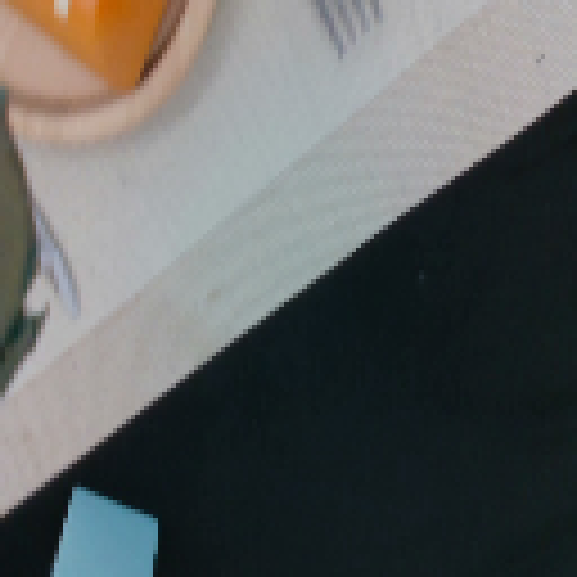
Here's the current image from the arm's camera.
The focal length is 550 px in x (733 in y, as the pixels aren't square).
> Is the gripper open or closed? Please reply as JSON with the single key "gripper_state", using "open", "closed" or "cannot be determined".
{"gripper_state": "cannot be determined"}
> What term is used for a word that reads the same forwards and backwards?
Such a word is called a palindrome.
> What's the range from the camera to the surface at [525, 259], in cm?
27.2
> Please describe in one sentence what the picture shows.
The picture shows a pale cloth-like surface with a round wooden-looking dish holding an orange object, the tines of a fork and a dark green object at the left edge, beside a large black area with a light blue object at the bottom.
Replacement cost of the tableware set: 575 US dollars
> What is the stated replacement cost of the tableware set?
The stated replacement cost is 575 US dollars.
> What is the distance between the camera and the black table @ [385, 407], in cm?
31.1
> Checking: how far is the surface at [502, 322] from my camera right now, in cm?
28.6
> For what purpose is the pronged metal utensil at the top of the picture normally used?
It is normally used for picking up and eating food.
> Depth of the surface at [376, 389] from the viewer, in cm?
30.6
